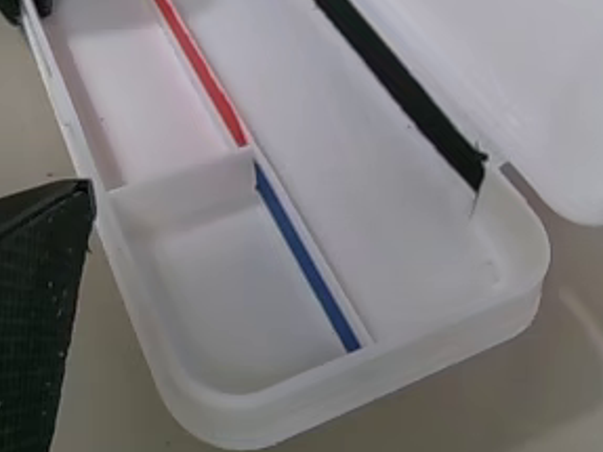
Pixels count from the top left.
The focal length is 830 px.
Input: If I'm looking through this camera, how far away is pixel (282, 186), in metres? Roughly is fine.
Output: 0.21 m.
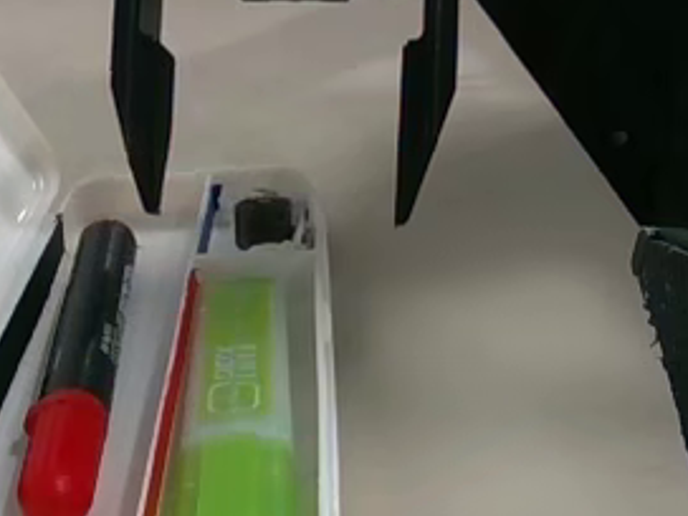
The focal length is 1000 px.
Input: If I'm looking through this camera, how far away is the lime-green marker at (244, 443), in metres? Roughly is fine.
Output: 0.22 m.
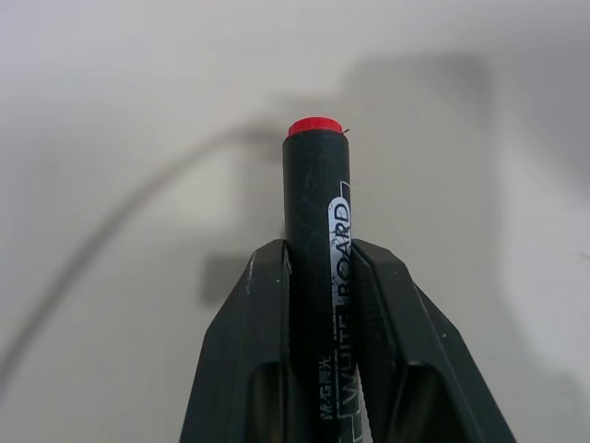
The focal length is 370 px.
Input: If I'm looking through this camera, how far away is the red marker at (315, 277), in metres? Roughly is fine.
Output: 0.08 m.
